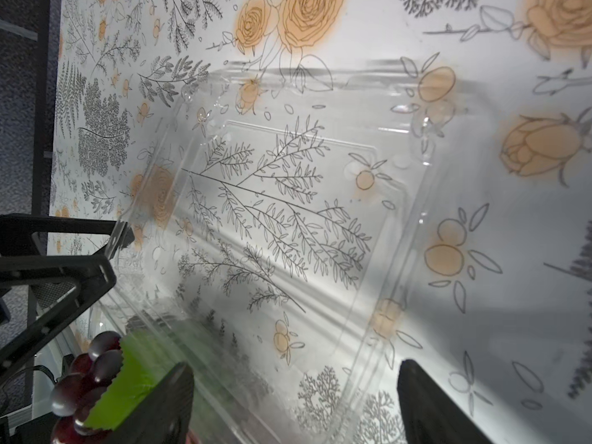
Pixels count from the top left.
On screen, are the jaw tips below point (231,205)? Yes.
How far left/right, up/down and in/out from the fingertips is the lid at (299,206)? Right 0.1in, up 1.0in, forward 2.8in.
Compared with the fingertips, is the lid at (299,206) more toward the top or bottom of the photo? Top.
